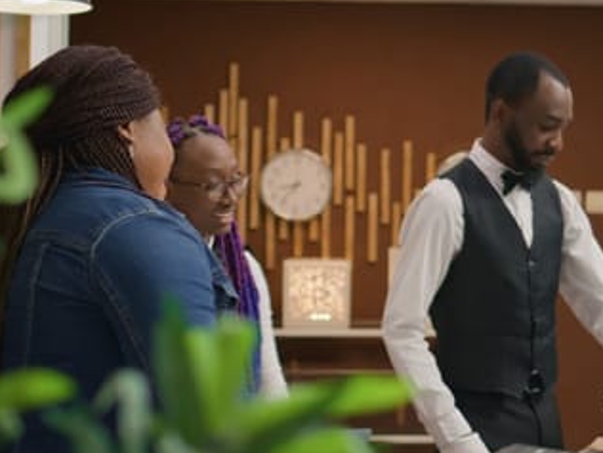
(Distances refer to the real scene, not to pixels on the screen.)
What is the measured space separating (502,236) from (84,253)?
7.42ft

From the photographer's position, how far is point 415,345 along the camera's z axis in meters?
3.53

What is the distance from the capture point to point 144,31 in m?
8.40

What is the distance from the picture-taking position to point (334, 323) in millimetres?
7813

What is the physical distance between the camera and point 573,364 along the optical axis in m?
8.44

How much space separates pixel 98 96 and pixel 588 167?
702 centimetres

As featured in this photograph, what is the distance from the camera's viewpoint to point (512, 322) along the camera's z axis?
3.68 metres

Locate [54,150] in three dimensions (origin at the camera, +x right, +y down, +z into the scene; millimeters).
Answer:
(-300, -93, 1738)

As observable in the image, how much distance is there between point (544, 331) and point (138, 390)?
3354 mm

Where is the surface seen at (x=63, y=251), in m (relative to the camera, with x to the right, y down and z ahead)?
(-0.27, 0.03, 1.61)

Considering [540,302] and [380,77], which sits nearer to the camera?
[540,302]

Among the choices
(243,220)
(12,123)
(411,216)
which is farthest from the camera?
(243,220)

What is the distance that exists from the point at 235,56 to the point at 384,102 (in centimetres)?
92

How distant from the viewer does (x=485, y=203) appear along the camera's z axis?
372 cm

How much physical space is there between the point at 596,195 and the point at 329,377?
2.02 meters

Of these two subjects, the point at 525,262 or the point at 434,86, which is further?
the point at 434,86

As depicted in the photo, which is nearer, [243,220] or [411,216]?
[411,216]

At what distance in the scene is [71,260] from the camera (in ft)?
5.26

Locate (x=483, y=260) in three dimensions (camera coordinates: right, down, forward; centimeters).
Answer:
(48, 9, 370)

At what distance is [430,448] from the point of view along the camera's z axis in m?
7.80

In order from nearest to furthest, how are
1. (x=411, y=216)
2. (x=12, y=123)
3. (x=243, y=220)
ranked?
(x=12, y=123)
(x=411, y=216)
(x=243, y=220)

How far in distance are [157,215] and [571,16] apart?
715cm

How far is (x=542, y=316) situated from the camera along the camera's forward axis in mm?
3742
